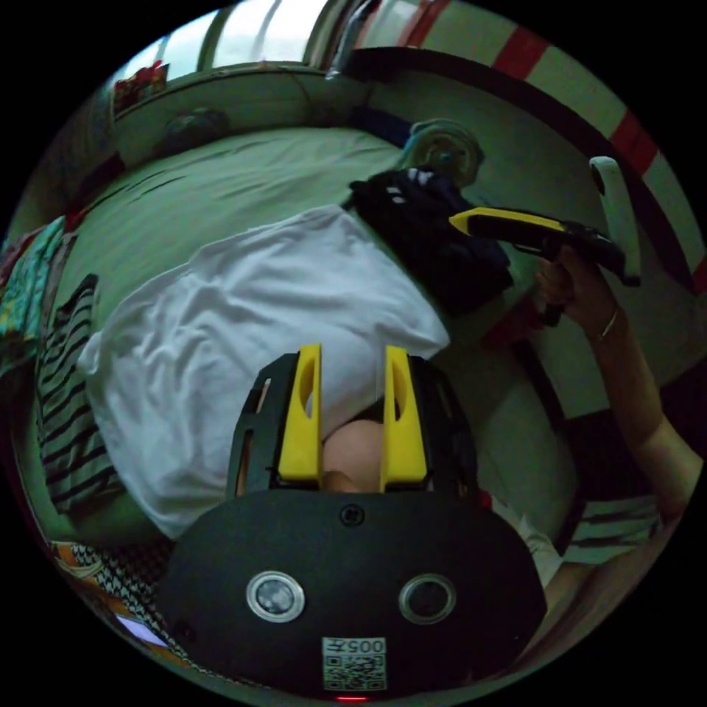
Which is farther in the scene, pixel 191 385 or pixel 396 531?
pixel 191 385

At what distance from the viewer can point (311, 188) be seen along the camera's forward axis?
0.477 metres

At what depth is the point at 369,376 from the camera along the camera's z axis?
34.9 cm

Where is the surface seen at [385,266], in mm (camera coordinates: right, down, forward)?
(63, -202, 421)

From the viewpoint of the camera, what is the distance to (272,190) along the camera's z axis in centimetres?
43.9

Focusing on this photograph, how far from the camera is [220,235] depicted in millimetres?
353

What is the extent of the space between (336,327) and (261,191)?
1.595ft

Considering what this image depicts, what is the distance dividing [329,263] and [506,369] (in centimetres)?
152.6

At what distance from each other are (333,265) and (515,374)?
1.625 m

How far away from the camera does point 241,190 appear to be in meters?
0.419

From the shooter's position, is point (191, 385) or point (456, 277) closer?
point (191, 385)

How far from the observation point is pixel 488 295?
15.24 inches

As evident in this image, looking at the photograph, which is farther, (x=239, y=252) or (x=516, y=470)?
(x=516, y=470)

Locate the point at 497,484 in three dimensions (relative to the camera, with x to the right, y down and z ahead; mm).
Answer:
(956, 846, 1050)

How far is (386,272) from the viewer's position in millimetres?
416

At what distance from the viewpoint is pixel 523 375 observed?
4.453 ft

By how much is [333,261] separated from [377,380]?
0.255m

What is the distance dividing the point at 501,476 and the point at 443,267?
1474mm

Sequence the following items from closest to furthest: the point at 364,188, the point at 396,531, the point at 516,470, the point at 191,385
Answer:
the point at 396,531 < the point at 191,385 < the point at 364,188 < the point at 516,470

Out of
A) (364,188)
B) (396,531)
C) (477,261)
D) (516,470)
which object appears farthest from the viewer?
(516,470)

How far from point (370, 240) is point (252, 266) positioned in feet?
0.884

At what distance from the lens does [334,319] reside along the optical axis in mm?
355

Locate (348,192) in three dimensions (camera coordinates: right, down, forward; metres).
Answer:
(-0.023, -0.493, 0.494)
